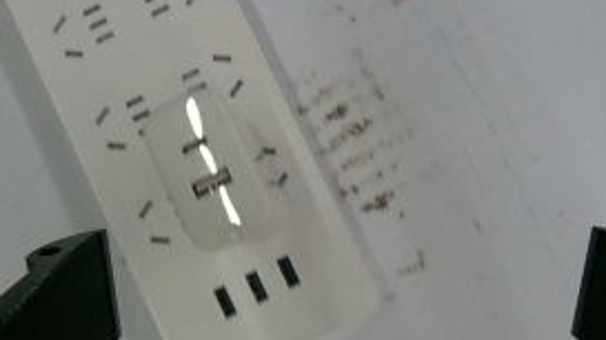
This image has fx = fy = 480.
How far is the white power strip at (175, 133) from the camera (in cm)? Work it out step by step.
Actual size ≈ 8.4 cm
Edges: (89, 175), (277, 84)
Apparent size = √((277 - 89)² + (175 - 84)²) = 209 px
Depth = focal length × actual size / apparent size = 480 × 8.4 / 209 = 19.3 cm
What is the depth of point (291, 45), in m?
0.224
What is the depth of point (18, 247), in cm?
22.3
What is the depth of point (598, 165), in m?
0.222
